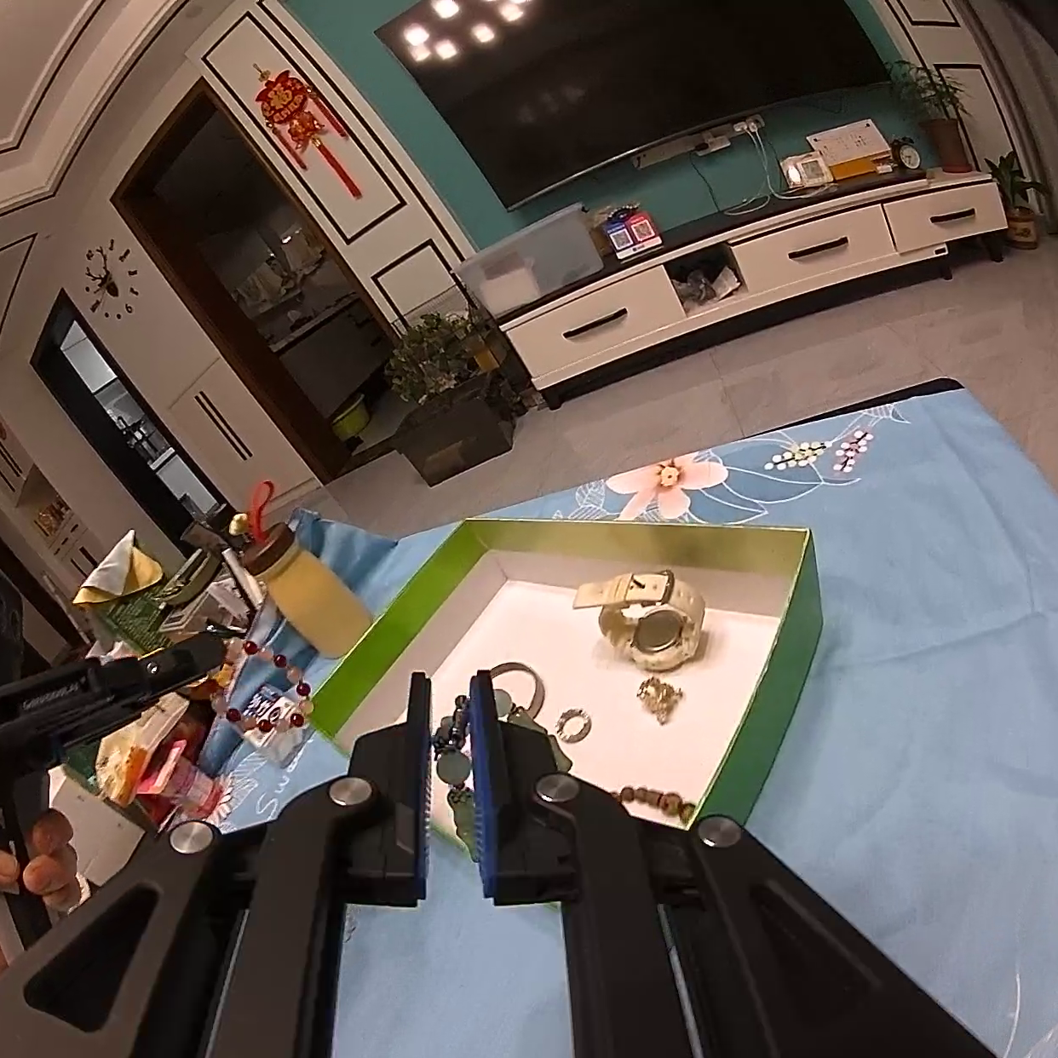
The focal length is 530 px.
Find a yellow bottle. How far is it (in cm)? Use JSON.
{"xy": [307, 594], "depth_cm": 49.4}
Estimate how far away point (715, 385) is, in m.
1.357
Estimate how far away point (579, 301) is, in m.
1.524
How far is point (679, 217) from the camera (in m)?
1.486
